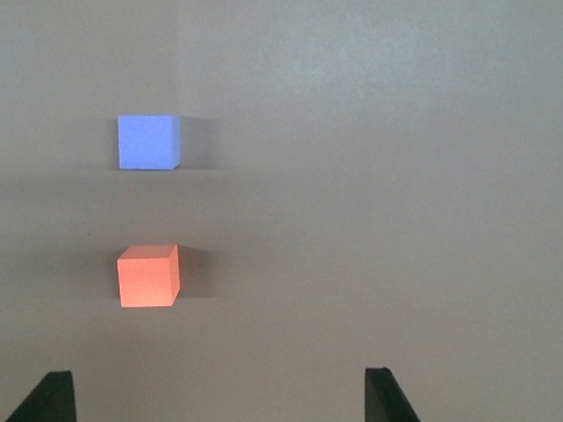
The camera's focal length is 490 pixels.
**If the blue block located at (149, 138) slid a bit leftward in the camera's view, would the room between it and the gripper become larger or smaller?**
Larger.

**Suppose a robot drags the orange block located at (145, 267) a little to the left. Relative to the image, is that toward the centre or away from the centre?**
Away from the centre.

